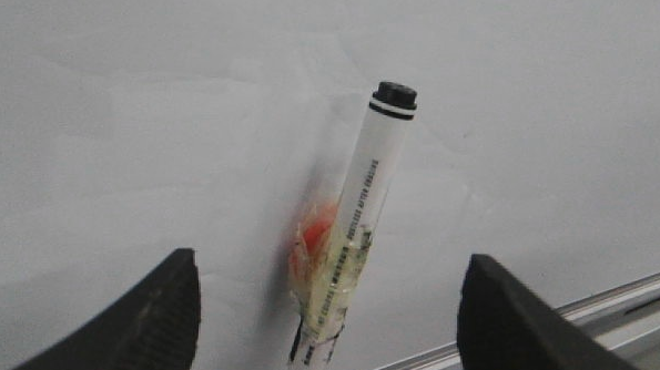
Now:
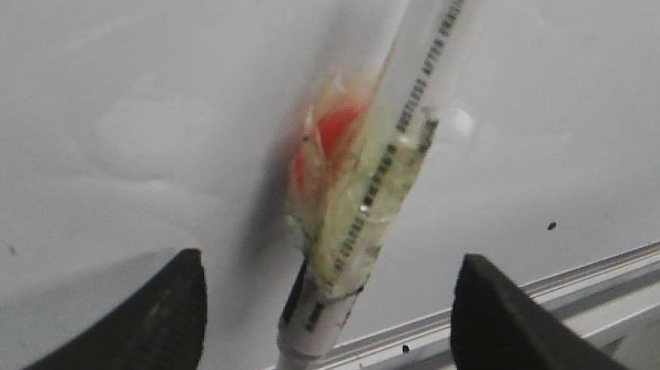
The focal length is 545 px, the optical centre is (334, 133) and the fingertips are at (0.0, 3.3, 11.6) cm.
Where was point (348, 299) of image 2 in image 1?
[329, 342]
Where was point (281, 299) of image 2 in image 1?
[288, 347]
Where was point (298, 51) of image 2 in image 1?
[289, 194]
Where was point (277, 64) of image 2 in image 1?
[277, 203]
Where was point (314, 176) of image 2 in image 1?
[303, 266]
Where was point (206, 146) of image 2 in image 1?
[238, 252]
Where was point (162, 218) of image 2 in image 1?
[212, 297]
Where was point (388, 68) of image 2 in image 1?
[341, 202]
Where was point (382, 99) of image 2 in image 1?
[338, 220]
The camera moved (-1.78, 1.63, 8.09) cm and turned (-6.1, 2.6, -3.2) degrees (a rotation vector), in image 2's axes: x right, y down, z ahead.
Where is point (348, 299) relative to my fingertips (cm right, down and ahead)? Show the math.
Same point in image 1: (329, 342)
Lens distortion: small
Corrected for the turn = (329, 342) rotated by (6.1, -2.6, 3.2) degrees = (295, 277)
Shift in x = 295 - 348 = -53 px
Pixels from centre = 295 - 334 = -39 px
Depth = (focal length * move right - pixels from centre * move ahead) / shift = (545 * (-1.78) - (-39) * 8.09) / (-53) = (-970.1 - (-315.51)) / (-53) = -654.59 / (-53) = 12.4 cm
Right of the camera = (x - centre x) * depth / focal length = (348 - 334) * 12.4 / 545 = 0.3 cm
Down from the camera = (y - centre y) * depth / focal length = (299 - 133) * 12.4 / 545 = 3.8 cm
Offset = (right, down, depth) - fingertips = (0.3, 3.8, 12.4) - (0.0, 3.3, 11.6) = (0.3, 0.5, 0.8) cm
Would closing now pinch that exact spot? yes
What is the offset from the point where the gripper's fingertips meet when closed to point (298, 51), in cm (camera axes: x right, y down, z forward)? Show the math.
Same point in image 1: (289, 194)
Lens distortion: small
Corrected for the turn = (289, 194) rotated by (6.1, -2.6, 3.2) degrees = (263, 133)
Shift in y = 133 - 51 = 82 px
Pixels from centre = 133 - 133 = 0 px
Depth = (focal length * move down - pixels from centre * move ahead) / shift = (545 * 1.63 - 0 * 8.09) / 82 = (888.35 - 0) / 82 = 888.35 / 82 = 10.8 cm
Right of the camera = (x - centre x) * depth / focal length = (298 - 334) * 10.8 / 545 = -0.7 cm
Down from the camera = (y - centre y) * depth / focal length = (51 - 133) * 10.8 / 545 = -1.6 cm
Offset = (right, down, depth) - fingertips = (-0.7, -1.6, 10.8) - (0.0, 3.3, 11.6) = (-0.7, -4.9, -0.8) cm
Would closing now pinch that exact spot? no
